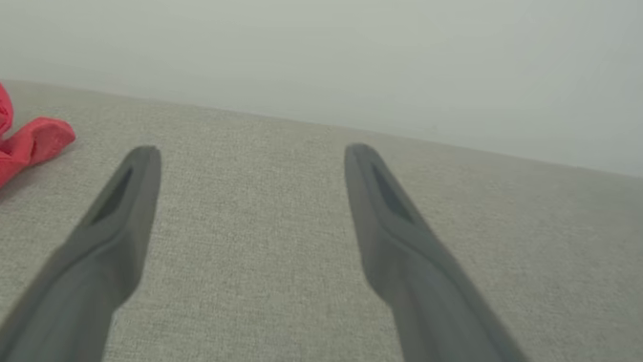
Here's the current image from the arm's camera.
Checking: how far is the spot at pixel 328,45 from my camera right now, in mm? 608 millimeters.
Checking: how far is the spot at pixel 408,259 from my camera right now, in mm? 77 millimeters.
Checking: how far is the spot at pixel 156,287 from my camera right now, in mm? 264 millimeters.
